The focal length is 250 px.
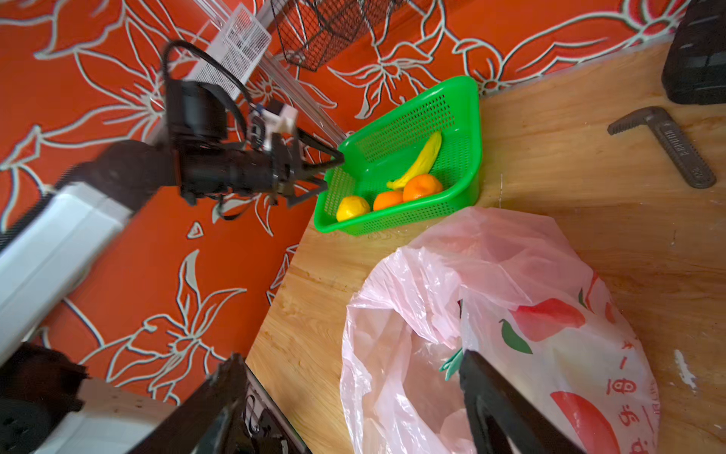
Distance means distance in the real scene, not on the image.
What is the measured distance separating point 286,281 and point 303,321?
161 millimetres

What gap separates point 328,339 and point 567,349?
0.419 m

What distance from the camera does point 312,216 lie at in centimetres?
80.9

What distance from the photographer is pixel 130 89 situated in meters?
0.554

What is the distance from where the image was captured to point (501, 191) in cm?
41.9

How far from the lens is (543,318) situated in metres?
0.190

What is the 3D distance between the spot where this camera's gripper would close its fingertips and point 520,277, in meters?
0.170

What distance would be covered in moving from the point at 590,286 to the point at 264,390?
629 mm

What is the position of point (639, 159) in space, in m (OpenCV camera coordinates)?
(0.357, -0.071, 0.317)

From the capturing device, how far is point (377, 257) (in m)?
0.538

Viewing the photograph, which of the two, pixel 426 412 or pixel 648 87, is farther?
pixel 648 87

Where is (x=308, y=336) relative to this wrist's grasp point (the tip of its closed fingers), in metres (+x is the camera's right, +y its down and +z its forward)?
(-0.102, 0.192, 0.472)

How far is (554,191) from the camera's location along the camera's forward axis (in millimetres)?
365

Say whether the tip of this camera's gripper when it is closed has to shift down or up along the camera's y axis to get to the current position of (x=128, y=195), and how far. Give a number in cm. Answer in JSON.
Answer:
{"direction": "up", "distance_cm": 7.4}

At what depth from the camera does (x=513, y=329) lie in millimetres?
195

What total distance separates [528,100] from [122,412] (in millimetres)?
743

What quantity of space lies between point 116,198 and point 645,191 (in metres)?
0.593

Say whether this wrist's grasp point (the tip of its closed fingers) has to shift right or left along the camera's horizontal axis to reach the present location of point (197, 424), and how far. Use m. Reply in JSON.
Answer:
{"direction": "left", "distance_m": 0.040}

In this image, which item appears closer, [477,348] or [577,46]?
[477,348]

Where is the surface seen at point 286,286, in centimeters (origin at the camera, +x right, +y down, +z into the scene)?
(-19.4, 17.7, 72.1)

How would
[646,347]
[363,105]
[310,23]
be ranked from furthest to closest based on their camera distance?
[363,105], [310,23], [646,347]

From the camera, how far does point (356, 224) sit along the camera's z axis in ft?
1.746

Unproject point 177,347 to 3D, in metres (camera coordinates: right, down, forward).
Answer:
(-0.431, 0.291, 0.618)

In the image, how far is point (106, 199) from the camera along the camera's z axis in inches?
10.22

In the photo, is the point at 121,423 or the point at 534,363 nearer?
the point at 534,363

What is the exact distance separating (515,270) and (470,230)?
0.269 feet

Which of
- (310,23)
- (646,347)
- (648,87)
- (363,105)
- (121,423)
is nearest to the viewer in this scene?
(646,347)
